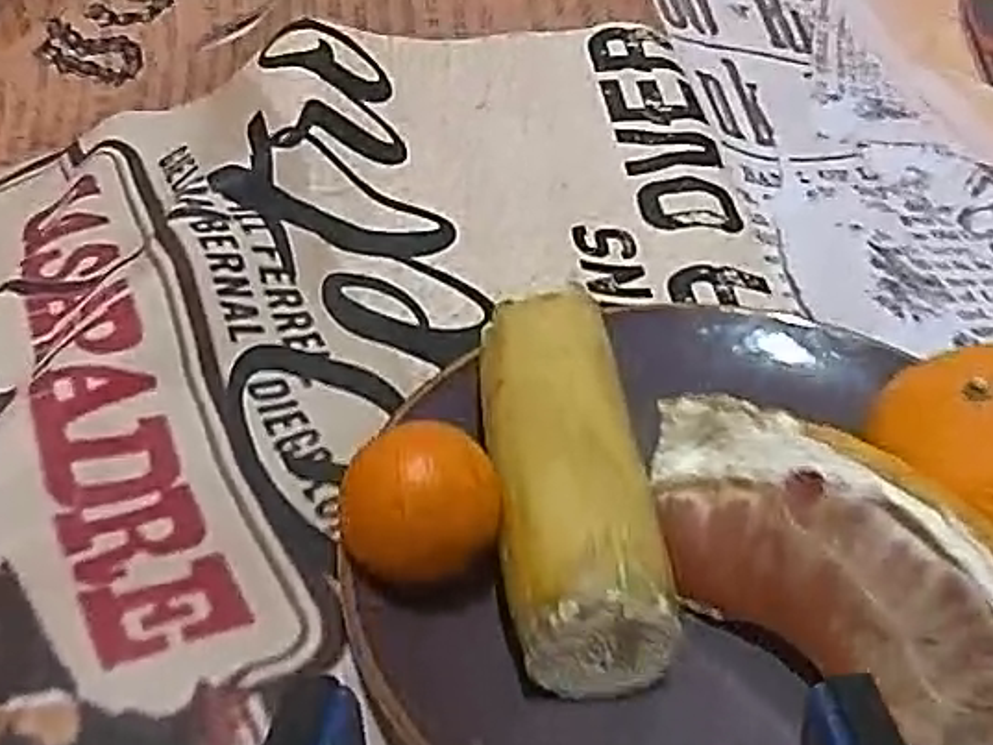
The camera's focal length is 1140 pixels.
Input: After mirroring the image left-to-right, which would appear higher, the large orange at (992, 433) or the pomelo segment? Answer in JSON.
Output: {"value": "the large orange"}
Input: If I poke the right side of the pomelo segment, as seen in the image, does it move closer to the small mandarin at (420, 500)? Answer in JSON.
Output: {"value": "yes"}
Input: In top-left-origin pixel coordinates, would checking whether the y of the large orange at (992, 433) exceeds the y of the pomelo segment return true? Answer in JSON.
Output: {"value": "no"}
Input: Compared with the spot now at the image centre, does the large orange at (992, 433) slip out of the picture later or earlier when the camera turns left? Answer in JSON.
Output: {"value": "earlier"}
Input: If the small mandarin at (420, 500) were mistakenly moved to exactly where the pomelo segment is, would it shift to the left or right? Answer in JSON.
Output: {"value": "right"}
